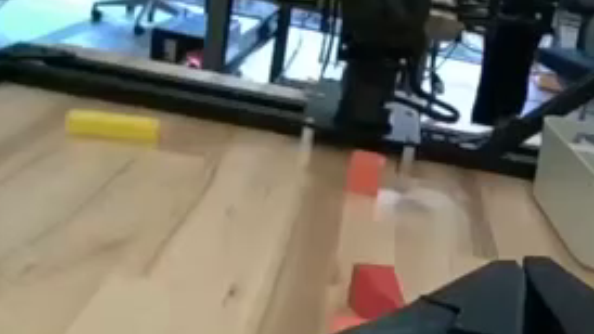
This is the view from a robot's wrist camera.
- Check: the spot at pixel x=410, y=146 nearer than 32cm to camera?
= no
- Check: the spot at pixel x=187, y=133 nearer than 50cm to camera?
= no
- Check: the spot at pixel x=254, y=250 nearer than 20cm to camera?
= no
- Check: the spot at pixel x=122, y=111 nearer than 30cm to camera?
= no
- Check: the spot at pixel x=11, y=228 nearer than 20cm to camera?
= no
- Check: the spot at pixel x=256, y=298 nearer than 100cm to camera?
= yes
